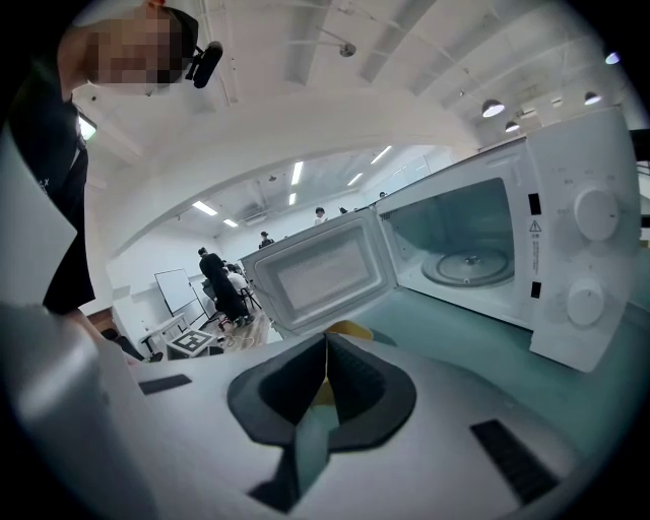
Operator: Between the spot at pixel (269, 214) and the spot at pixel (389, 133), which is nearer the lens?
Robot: Going with the spot at pixel (389, 133).
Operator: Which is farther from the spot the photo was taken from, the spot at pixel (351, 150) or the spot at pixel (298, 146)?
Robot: The farther one is the spot at pixel (351, 150).
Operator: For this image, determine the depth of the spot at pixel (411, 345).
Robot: About 0.23 m from the camera.
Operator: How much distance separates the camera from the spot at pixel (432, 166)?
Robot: I'd say 3.76 m.
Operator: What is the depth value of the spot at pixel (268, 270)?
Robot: Roughly 0.35 m.
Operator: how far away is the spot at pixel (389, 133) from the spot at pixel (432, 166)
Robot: ~2.60 m
